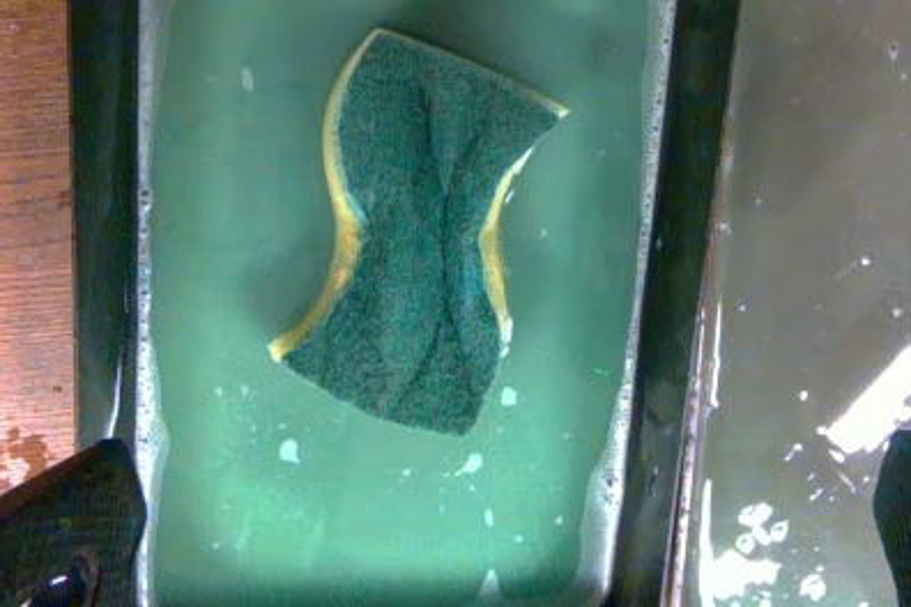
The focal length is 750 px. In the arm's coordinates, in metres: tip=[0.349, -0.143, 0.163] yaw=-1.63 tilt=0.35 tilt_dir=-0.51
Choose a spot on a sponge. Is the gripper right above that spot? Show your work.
Sponge: pixel (417, 235)
Going straight down, the gripper lands at: (441, 253)
Offset right in the image ≈ -0.007 m
Offset up in the image ≈ 0.007 m
Image right, in the arm's axes = (cos(yaw), sin(yaw)) = (cos(-1.63), sin(-1.63)) = (-0.059, -0.998)
Image up, in the arm's axes = (-sin(yaw), cos(yaw)) = (0.998, -0.059)
Move = offset right × image right + offset up × image up = -0.007 × (-0.059, -0.998) + 0.007 × (0.998, -0.059) = (0.007, 0.007) m
Goal = tip + move = (0.349, -0.143) + (0.007, 0.007) = (0.356, -0.136) m
Distance to move = √(0.007² + 0.007²) = 0.010 m
Lined up (within 0.02 m)? 0.010 < 0.02, so yes
